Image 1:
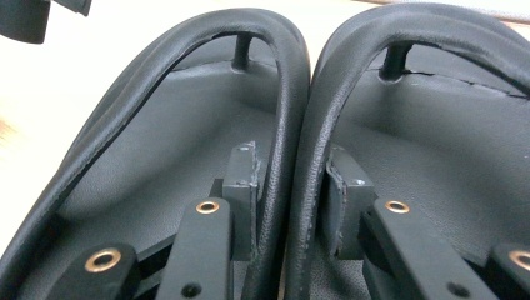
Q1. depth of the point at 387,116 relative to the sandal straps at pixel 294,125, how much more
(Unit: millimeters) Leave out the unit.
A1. 63

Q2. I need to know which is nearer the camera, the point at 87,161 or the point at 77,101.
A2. point at 87,161

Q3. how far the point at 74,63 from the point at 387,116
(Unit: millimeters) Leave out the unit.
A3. 254

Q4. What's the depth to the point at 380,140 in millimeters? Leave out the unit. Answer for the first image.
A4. 146

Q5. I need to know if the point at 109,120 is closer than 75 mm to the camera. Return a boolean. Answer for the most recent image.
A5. false

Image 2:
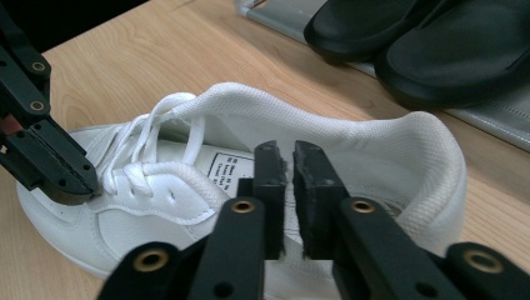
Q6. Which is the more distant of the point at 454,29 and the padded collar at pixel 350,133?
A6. point at 454,29

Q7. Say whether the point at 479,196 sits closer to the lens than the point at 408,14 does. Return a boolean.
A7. true

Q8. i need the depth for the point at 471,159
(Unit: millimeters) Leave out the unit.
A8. 194

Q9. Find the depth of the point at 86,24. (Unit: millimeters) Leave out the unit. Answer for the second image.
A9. 463

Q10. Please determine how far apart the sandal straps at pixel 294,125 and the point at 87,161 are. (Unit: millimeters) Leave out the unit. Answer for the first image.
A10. 85

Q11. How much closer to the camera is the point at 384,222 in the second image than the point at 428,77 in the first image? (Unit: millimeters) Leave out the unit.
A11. 101

